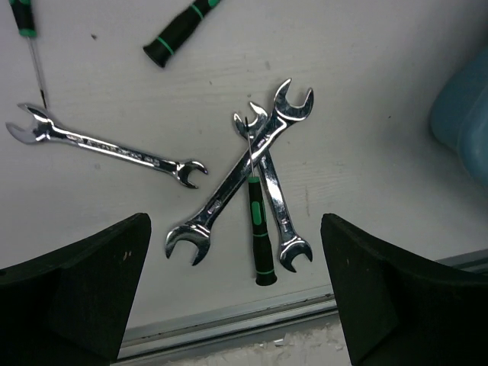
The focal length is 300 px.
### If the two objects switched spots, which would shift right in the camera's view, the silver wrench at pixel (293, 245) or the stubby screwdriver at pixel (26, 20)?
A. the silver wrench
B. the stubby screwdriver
B.

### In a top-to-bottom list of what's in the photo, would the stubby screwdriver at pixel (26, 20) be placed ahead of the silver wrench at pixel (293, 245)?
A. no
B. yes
B.

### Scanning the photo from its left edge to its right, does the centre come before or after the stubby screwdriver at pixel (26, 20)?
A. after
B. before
A.

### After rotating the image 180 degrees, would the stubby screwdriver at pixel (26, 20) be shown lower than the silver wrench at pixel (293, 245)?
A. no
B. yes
B.

